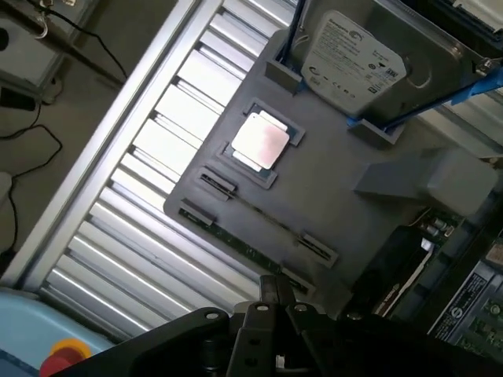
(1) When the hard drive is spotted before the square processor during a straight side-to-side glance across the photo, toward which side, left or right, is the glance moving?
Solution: left
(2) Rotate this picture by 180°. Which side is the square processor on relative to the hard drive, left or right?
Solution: right
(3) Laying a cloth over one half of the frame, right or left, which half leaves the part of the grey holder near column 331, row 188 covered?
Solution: right
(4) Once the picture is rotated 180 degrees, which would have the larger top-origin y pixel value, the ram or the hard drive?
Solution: the hard drive
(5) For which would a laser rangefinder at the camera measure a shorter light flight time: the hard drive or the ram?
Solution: the hard drive
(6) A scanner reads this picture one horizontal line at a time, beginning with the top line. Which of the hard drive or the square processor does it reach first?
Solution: the hard drive
